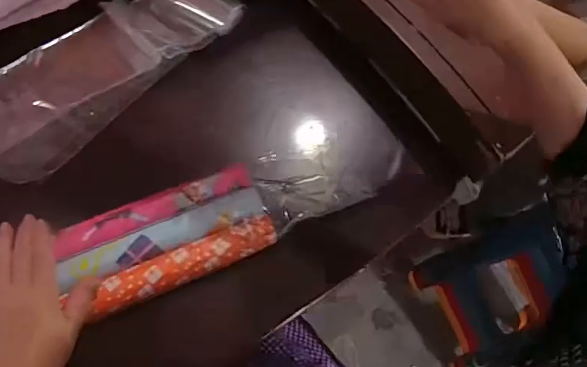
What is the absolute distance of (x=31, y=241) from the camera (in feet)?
1.174

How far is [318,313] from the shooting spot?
126.0cm

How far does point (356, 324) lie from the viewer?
1.239 metres

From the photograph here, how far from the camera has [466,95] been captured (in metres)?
0.521

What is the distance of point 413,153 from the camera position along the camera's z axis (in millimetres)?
585

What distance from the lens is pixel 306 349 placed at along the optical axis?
1.942 ft

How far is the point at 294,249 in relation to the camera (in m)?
0.588

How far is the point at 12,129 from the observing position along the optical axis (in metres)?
0.431
